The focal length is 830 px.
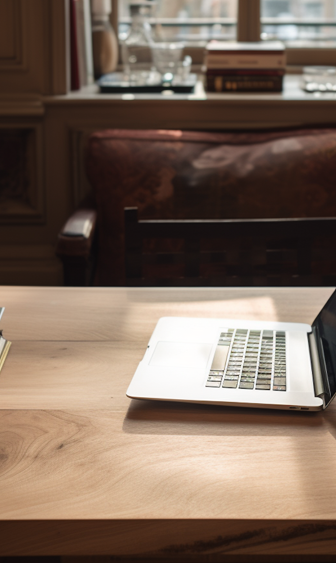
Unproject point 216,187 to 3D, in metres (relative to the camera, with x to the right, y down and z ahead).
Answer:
(0.14, -0.28, 2.47)

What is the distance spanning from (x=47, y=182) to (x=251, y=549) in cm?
209

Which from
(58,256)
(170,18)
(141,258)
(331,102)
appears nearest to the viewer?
(141,258)

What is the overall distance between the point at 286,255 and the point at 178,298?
338 millimetres

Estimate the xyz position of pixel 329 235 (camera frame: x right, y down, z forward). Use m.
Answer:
(0.43, -0.12, 2.19)

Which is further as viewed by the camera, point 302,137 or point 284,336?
point 302,137

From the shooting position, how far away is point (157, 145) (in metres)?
2.53

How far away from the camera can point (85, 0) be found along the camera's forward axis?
9.46ft

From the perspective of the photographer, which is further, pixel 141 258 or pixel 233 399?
pixel 141 258

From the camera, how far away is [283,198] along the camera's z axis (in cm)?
246

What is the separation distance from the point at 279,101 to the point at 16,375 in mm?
1720

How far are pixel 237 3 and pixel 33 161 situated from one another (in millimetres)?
1009

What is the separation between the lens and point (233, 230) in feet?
5.68

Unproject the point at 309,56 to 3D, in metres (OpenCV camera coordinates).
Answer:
(0.55, -0.87, 3.14)

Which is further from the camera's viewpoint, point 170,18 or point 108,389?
point 170,18

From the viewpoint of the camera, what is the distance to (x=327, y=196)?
8.04 ft

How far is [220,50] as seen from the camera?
275cm

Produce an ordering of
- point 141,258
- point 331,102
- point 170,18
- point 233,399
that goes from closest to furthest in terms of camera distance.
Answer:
point 233,399 < point 141,258 < point 331,102 < point 170,18

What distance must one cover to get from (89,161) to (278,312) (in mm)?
1247

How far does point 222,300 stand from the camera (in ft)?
4.91

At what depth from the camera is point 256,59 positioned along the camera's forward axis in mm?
2751

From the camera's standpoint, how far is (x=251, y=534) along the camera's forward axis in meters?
0.84

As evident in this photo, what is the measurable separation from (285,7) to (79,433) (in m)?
2.48
